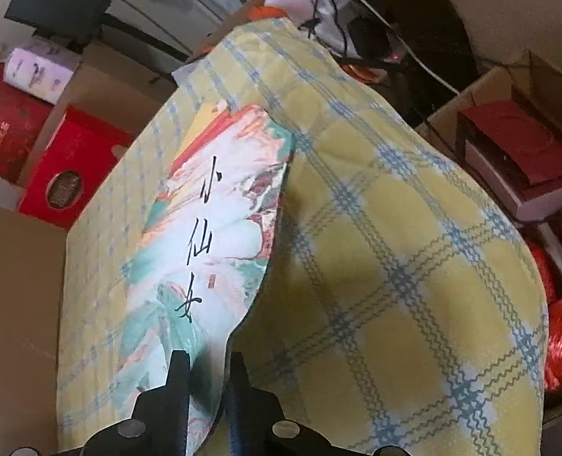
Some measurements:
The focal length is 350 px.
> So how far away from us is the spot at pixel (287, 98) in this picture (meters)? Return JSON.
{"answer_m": 0.207}
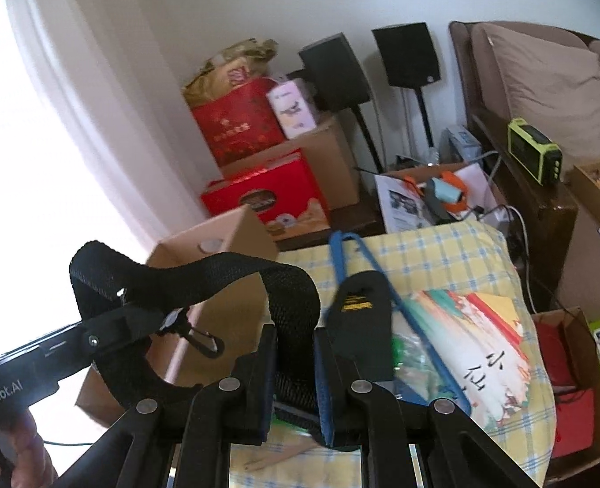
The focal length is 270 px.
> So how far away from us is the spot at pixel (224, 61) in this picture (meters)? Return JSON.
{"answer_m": 0.638}
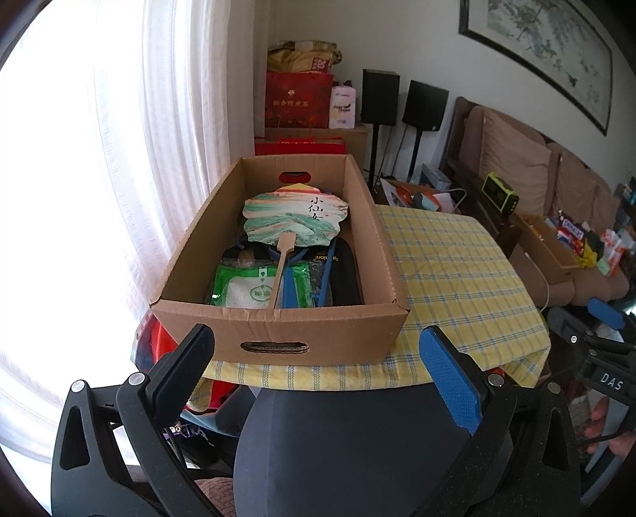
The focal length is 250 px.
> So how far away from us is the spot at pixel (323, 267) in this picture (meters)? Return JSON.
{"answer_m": 0.362}
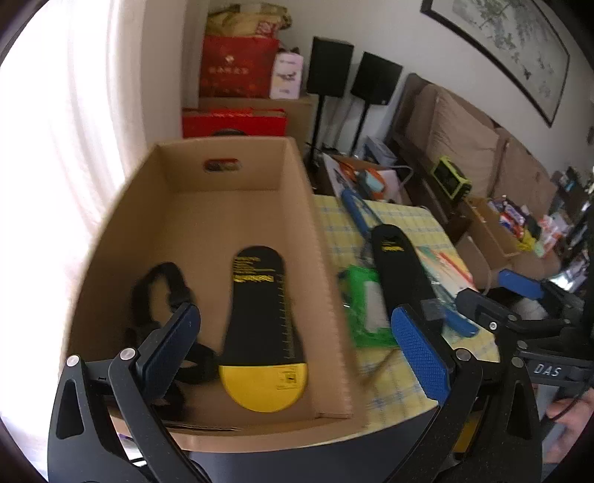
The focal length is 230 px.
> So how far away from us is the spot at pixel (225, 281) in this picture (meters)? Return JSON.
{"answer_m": 0.284}
